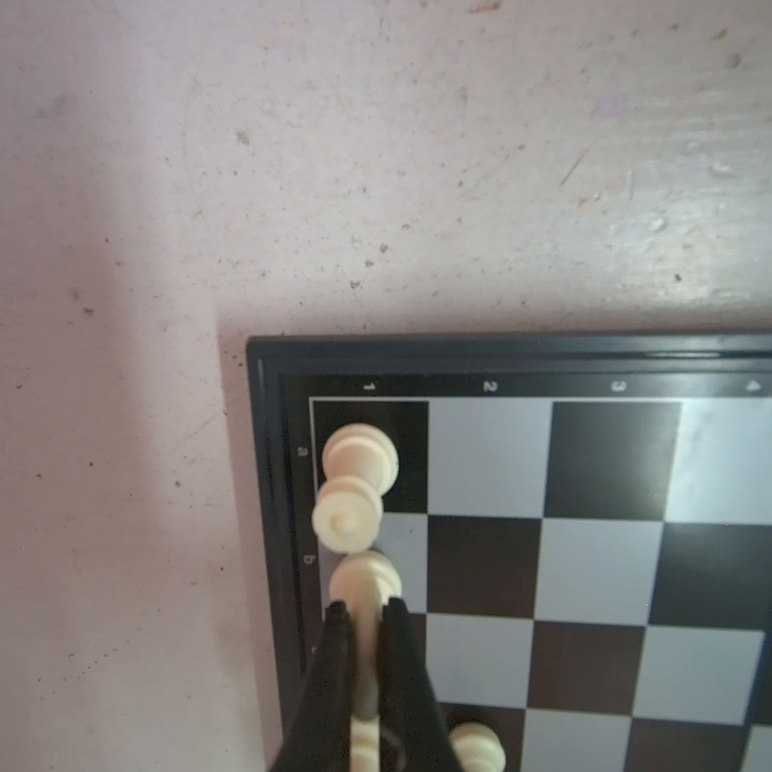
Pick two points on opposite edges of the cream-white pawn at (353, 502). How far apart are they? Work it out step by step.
Actual span: about 2.8 cm
Edges: (345, 553), (366, 424)
Apparent span = sqrt((366 - 345)^2 + (553 - 424)^2) = 131 px
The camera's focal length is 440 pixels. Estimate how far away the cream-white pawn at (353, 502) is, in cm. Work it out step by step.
Depth = focal length * actual span / apparent span = 440 * 2.8 / 131 = 9.4 cm
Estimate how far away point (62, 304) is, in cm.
12.6
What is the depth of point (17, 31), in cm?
10.9
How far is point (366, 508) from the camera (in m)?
0.080
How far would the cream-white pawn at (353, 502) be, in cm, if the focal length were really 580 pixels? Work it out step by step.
Depth = focal length * actual span / apparent span = 580 * 2.8 / 131 = 12.4 cm
